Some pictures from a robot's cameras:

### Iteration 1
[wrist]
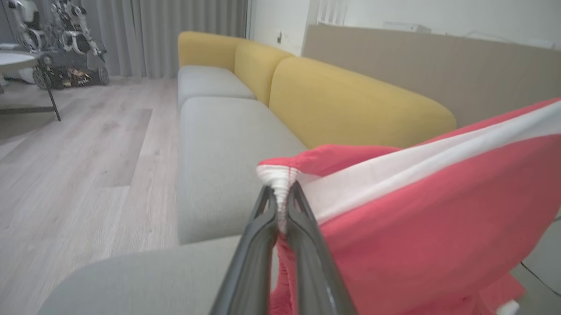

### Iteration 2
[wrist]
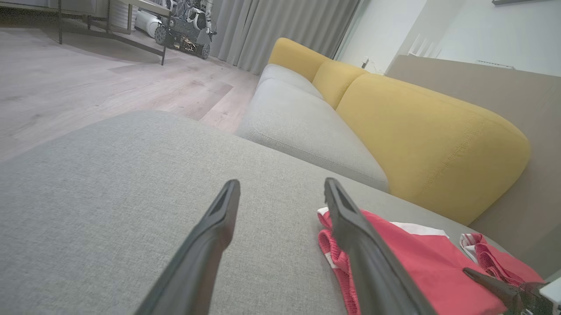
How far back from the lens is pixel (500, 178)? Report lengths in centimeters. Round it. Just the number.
65
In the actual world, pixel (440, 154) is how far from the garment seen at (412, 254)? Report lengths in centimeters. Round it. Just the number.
51
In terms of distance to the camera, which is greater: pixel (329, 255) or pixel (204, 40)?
pixel (204, 40)
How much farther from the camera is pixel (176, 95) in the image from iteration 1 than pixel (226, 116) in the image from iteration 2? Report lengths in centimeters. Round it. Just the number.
96
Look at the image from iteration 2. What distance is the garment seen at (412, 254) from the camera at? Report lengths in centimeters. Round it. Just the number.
30
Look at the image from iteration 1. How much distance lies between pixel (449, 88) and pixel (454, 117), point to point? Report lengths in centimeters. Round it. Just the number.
11
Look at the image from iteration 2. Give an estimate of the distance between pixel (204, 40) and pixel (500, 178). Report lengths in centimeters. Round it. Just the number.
334
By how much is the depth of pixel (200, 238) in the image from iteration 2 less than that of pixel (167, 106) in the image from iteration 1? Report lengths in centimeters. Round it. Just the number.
207
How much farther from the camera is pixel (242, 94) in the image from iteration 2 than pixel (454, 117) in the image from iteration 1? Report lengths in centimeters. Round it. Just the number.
146
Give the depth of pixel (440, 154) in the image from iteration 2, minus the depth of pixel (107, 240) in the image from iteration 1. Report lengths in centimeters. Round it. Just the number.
-16
